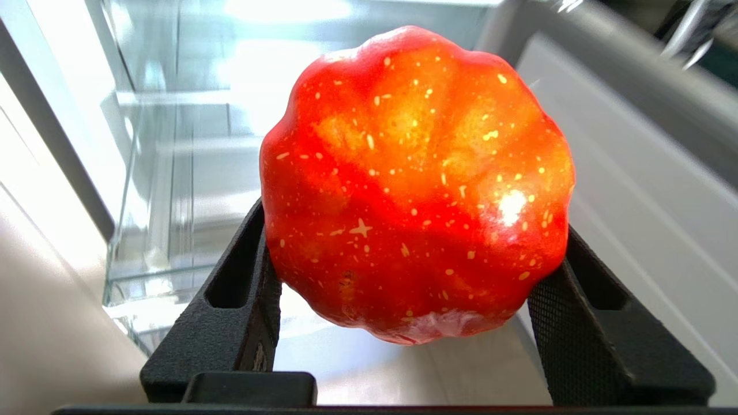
The depth of the point at [91, 147] is 477 mm.
Relative to the camera, the point at [599, 202] sits at a depth of 372 mm.
The camera is separated from the point at [29, 128] by 459 mm.
